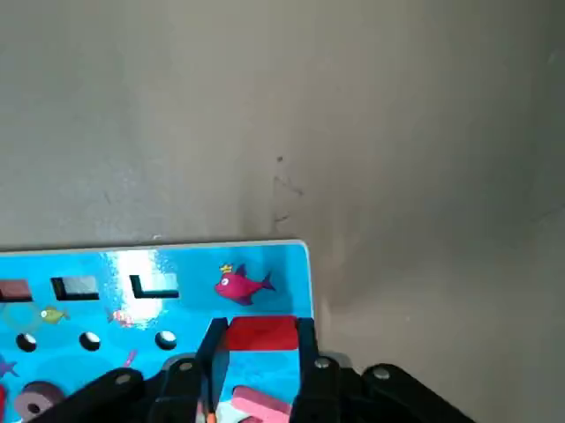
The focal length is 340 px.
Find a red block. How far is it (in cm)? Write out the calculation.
Position in the image: (250, 332)
Edges: (262, 316), (262, 350)
Apparent size = 350 - 316 = 34 px
Real size ≈ 1.5 cm
Depth = focal length * real size / apparent size = 340 * 1.5 / 34 = 15.0 cm
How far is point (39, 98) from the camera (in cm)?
16.0
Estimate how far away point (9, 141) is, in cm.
16.7
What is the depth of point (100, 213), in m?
0.17
